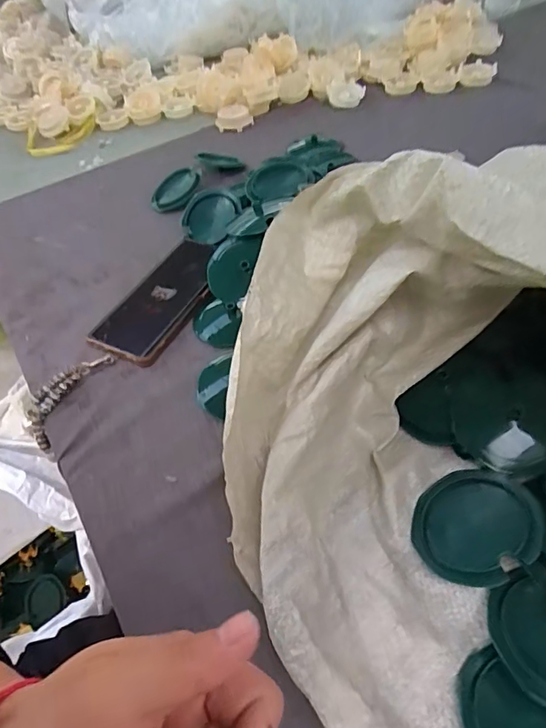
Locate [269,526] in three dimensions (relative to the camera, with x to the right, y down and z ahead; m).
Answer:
(-0.002, 0.098, 0.291)

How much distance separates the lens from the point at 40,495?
0.507 meters

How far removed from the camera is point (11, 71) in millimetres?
995

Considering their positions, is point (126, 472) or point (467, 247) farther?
point (126, 472)

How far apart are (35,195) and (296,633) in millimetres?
643

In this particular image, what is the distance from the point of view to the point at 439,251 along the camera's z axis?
295 millimetres

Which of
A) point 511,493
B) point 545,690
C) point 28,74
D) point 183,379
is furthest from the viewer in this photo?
point 28,74

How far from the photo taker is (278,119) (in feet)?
2.583

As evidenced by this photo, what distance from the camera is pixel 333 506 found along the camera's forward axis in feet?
1.047

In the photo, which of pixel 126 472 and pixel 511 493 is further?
pixel 126 472

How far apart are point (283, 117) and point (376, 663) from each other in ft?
2.534

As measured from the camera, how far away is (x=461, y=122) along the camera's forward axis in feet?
2.708

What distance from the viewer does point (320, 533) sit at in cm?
30.9

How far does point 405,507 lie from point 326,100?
69.1 cm

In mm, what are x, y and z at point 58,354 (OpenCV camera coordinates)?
(-196, -9, 440)

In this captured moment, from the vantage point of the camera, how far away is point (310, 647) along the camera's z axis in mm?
254

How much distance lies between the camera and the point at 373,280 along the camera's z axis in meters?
0.308

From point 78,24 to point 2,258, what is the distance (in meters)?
0.866

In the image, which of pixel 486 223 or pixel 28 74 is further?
pixel 28 74

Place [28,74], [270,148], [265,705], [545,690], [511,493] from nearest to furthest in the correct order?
[265,705] → [545,690] → [511,493] → [270,148] → [28,74]

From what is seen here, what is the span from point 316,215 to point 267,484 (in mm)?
190

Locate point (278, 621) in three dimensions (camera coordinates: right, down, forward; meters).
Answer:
(0.003, 0.141, 0.265)

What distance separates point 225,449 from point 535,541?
18.8 cm
